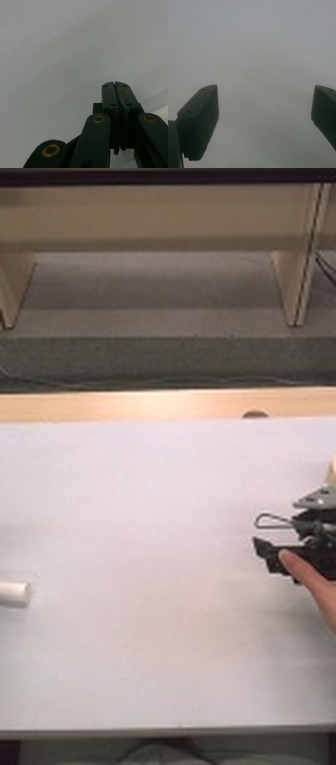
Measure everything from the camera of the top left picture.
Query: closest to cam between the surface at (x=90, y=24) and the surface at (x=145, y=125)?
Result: The surface at (x=145, y=125) is the nearer one.
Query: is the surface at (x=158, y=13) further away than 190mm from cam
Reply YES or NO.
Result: NO.
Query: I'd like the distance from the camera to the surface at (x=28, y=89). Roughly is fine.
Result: 148mm, roughly.
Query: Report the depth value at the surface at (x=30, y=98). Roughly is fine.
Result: Somewhere near 145mm.
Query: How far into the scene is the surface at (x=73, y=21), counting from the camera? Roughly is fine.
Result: Approximately 152mm.
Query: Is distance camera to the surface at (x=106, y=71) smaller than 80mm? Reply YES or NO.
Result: NO.
